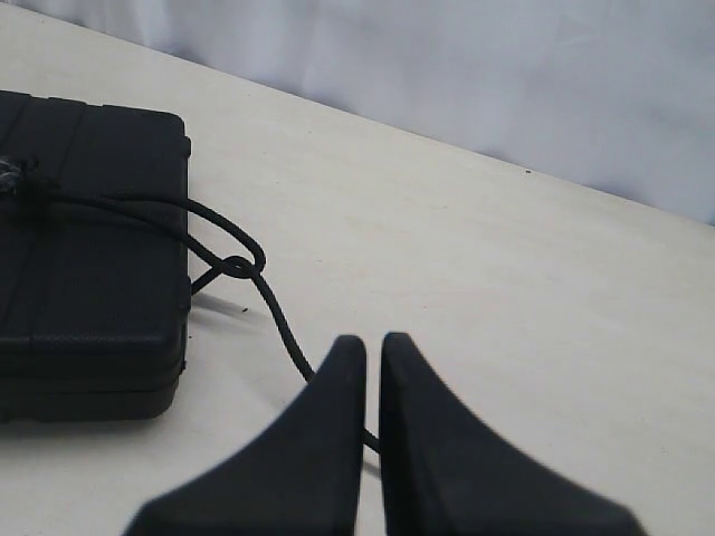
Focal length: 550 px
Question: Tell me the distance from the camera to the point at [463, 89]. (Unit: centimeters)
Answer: Depth: 67.8 cm.

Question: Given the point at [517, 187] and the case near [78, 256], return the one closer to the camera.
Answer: The case near [78, 256].

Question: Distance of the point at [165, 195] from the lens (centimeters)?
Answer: It's 33.0 cm away.

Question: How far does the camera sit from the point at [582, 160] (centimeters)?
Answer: The point at [582, 160] sits about 69.9 cm away.

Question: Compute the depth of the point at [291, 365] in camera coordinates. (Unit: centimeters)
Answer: That's 34.7 cm.

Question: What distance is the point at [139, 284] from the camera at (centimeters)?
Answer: Estimated at 28.0 cm.

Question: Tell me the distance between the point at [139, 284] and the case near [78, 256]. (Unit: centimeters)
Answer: Roughly 3.5 cm in a straight line.

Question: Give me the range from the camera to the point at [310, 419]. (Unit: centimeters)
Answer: Roughly 8.1 cm.

